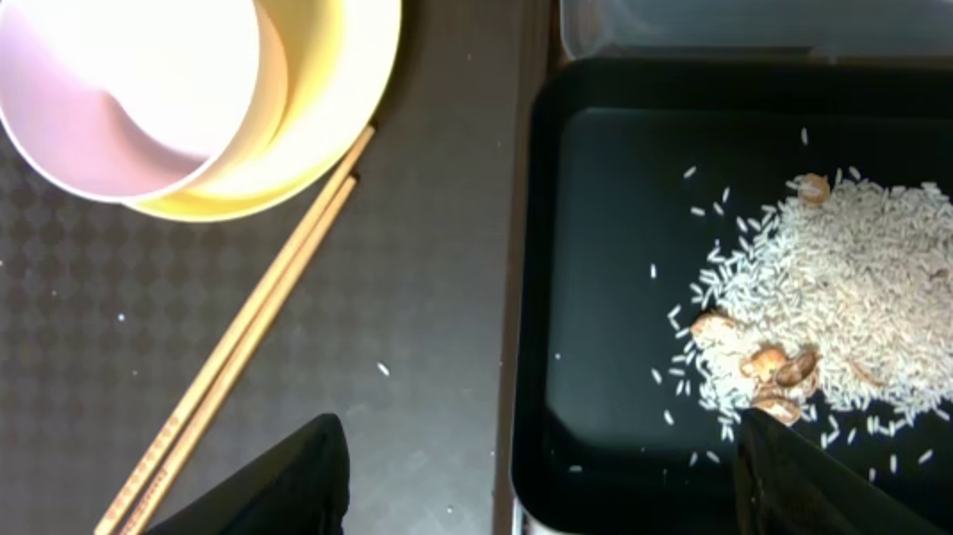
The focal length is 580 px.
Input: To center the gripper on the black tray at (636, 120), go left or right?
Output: right
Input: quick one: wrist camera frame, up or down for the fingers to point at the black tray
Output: up
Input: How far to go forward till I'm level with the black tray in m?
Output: ~0.191 m
